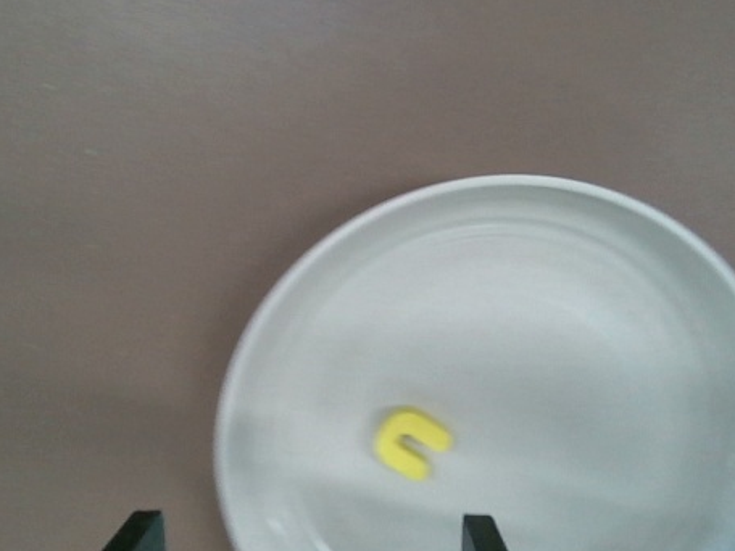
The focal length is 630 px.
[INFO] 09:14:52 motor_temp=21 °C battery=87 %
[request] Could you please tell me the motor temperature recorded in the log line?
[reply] 21 °C
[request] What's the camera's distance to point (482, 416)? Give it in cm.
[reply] 23.3 centimetres.
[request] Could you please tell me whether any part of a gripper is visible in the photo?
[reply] Yes, two dark tips are.
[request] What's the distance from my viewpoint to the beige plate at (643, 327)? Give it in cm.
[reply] 22.5 centimetres.
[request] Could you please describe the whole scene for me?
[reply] A round, pale plate with a raised rim rests on a plain brown surface, and a small yellow U-shaped piece lies on it. Two dark gripper tips show at the bottom edge, and the picture is slightly blurry.
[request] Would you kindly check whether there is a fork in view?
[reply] No, there isn't.
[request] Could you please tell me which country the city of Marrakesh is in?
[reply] Morocco
